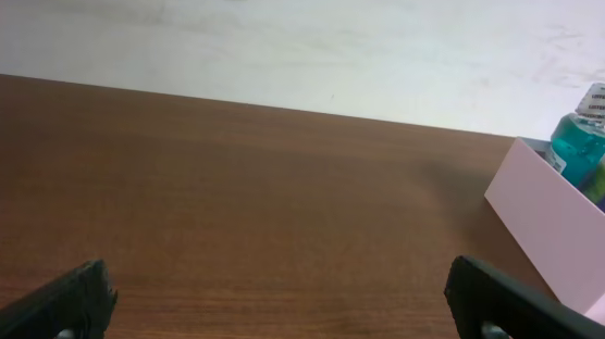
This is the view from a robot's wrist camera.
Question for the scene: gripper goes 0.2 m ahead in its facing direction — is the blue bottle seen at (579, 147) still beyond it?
yep
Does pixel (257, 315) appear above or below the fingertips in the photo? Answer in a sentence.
Pixel (257, 315) appears below the fingertips in the photo.
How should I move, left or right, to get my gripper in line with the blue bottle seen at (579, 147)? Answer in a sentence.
Measured against the claw, the blue bottle seen at (579, 147) lies right.
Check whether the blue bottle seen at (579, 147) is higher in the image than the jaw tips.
Yep.
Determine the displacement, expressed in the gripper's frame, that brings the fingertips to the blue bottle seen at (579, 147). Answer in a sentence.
Using the gripper's own axes, the move from the fingertips to the blue bottle seen at (579, 147) is 0.311 m right, 0.085 m down and 0.263 m forward.
